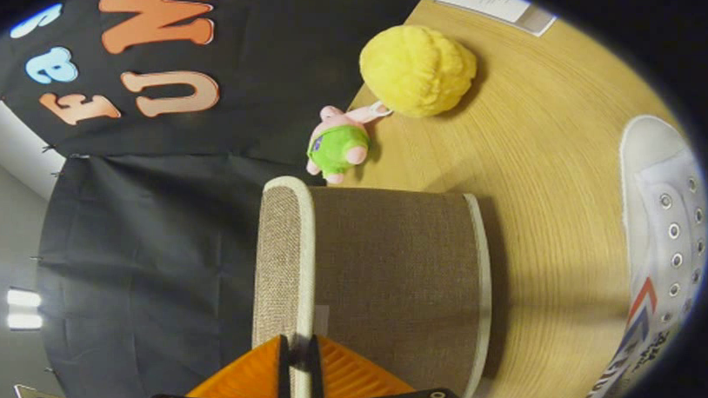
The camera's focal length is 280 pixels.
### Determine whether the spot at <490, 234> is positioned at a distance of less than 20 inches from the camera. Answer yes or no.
yes

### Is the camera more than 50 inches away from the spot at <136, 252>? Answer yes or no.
no

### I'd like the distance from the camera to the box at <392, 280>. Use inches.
about 6.2 inches

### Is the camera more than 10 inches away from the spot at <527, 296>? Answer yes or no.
no

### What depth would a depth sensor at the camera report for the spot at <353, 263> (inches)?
about 6.1 inches

